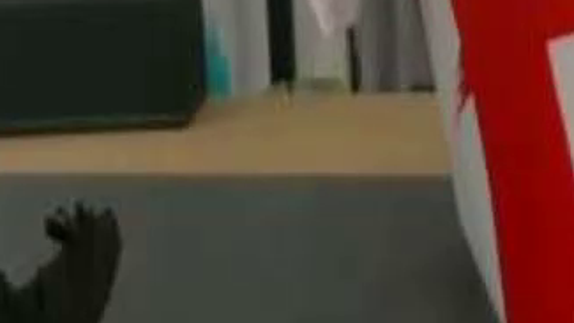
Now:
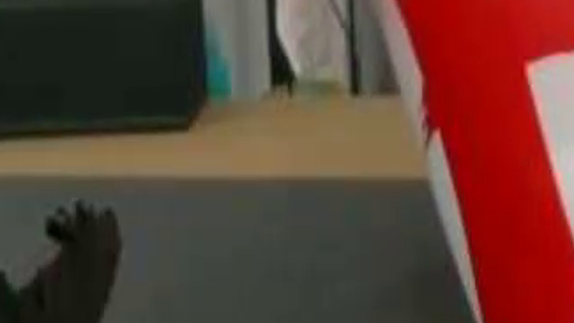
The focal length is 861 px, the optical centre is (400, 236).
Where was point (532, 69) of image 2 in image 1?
[553, 48]
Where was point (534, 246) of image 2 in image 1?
[540, 232]
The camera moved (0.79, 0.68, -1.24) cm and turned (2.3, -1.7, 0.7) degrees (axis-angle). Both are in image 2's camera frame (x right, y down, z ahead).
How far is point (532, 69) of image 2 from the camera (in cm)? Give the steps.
Match in image 1: (553, 48)
Lens distortion: small, but non-square pixels can throw off triangulation
Depth ≈ 26.4 cm
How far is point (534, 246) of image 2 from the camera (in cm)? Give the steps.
Match in image 1: (540, 232)
Lens distortion: small
Without the rotation = (540, 232) rotated by (-2.3, 1.7, -0.7) degrees = (567, 265)
Parallax in x = 567 - 534 = 33 px
Pixels from centre = 567 - 400 = 167 px
Depth = (focal length * move right - pixels from centre * move ahead) / parallax = (861 * 0.79 - 167 * (-1.24)) / 33 = (680.19 - (-207.08)) / 33 = 887.27 / 33 = 26.9 cm
